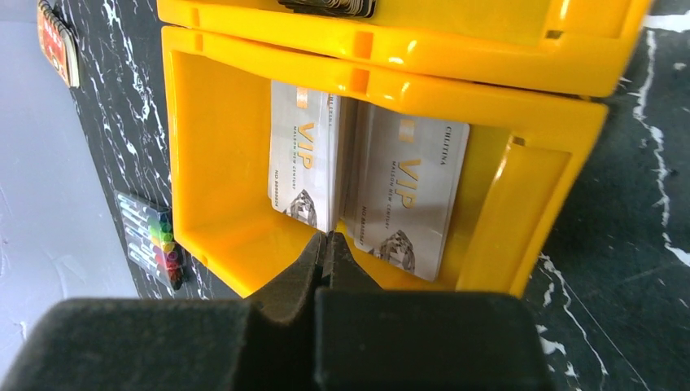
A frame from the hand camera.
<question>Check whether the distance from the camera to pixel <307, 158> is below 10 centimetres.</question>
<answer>nope</answer>
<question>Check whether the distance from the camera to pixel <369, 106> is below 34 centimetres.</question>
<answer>yep</answer>
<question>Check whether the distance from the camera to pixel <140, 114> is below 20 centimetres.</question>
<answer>nope</answer>
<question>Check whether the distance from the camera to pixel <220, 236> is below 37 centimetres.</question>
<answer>yep</answer>
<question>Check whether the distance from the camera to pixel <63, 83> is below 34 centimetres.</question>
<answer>nope</answer>
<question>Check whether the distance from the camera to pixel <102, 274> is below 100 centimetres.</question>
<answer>yep</answer>
